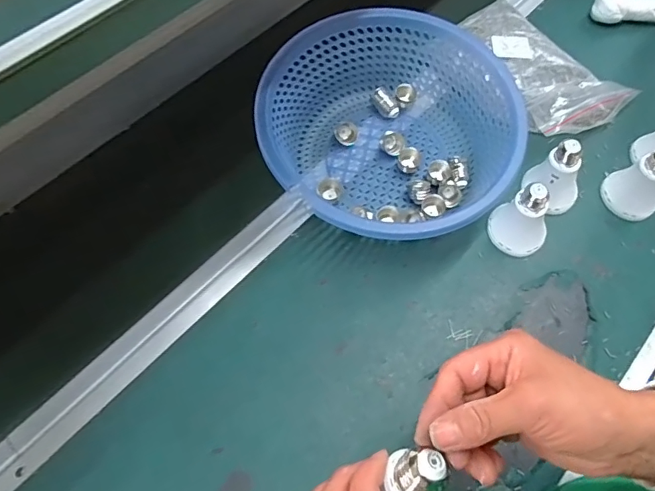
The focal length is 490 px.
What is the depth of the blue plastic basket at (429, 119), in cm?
55.8
